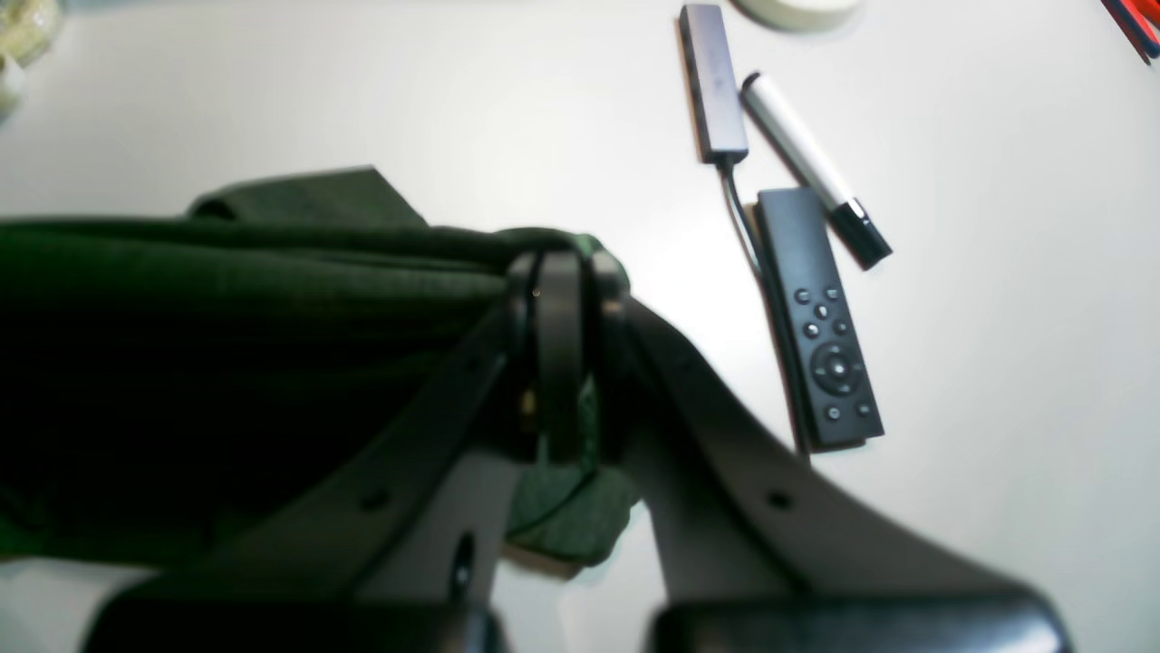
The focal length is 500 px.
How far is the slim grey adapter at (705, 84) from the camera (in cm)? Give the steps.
True span ≈ 3.0 cm
Edges: (689, 87), (734, 79)
Apparent span = √((734 - 689)² + (87 - 79)²) = 46 px
Depth = focal length · true span / apparent span = 500 · 3.0 / 46 = 32.6 cm
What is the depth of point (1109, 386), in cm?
31.3
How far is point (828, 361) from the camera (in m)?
0.28
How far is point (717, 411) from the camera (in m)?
0.07
